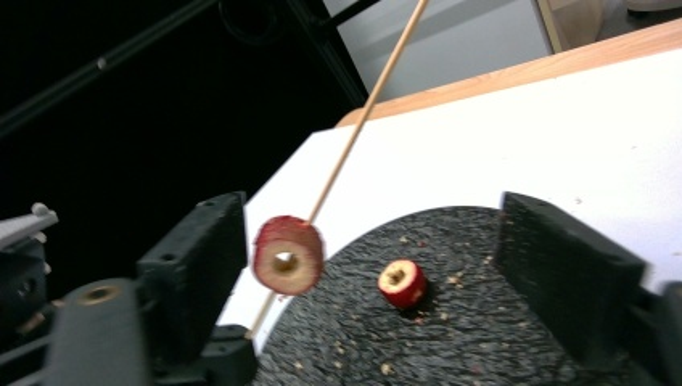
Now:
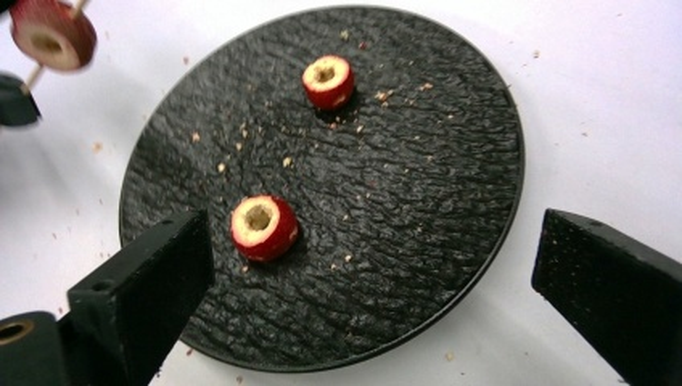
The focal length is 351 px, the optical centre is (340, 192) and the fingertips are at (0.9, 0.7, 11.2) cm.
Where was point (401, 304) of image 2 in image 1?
out of view
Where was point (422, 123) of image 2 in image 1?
[500, 293]
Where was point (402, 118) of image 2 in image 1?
[480, 294]
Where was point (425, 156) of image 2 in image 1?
[518, 325]
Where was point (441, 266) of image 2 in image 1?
out of view
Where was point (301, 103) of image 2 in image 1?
[384, 308]
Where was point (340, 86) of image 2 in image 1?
[412, 282]
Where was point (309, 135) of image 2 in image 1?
[399, 336]
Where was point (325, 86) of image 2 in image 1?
[400, 286]
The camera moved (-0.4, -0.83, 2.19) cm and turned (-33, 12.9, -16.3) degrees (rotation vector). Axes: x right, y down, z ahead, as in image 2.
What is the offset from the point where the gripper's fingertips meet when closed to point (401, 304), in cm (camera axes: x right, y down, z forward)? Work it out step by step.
Same point in image 1: out of view, so can't triangulate
Depth by eye ~ 13.7 cm
Right of the camera = (x - centre x) * depth / focal length = (401 - 340) * 13.7 / 351 = 2.4 cm
Down from the camera = (y - centre y) * depth / focal length = (304 - 192) * 13.7 / 351 = 4.4 cm
From the fingertips = (right, down, depth) - fingertips = (2.4, 4.4, 13.7) - (0.9, 0.7, 11.2) = (1.5, 3.7, 2.5) cm
Between the fingers? no
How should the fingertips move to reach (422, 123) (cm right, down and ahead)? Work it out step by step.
Same point in image 1: (500, 293)
Lens distortion: small
Corrected for the turn = (500, 293) rotated by (33, -12.9, 16.3) degrees = (406, 114)
Disparity in x = 406 - 422 = -16 px
Pixels from centre = 406 - 340 = 66 px
Depth = (focal length * move right - pixels from centre * move ahead) / disparity = (351 * (-0.4) - 66 * 2.19) / (-16) = (-140.4 - 144.54) / (-16) = -284.94 / (-16) = 17.8 cm
Right of the camera = (x - centre x) * depth / focal length = (422 - 340) * 17.8 / 351 = 4.2 cm
Down from the camera = (y - centre y) * depth / focal length = (123 - 192) * 17.8 / 351 = -3.5 cm
From the fingertips = (right, down, depth) - fingertips = (4.2, -3.5, 17.8) - (0.9, 0.7, 11.2) = (3.3, -4.2, 6.6) cm
Between the fingers? no
